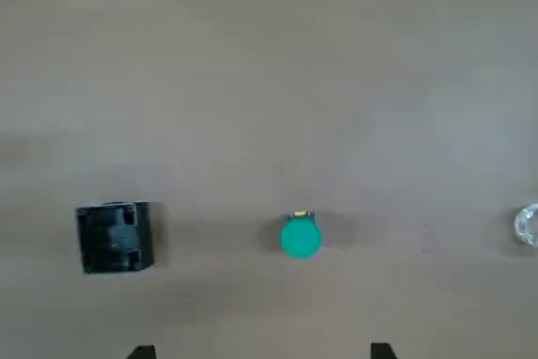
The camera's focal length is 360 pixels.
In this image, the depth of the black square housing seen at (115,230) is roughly 15.9 in.
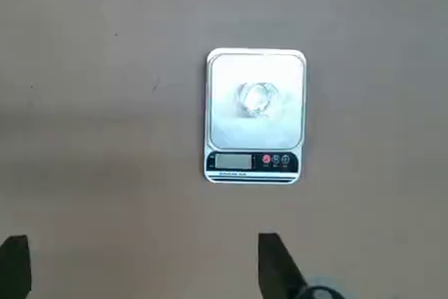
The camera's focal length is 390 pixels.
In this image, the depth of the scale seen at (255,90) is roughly 22.1 in.
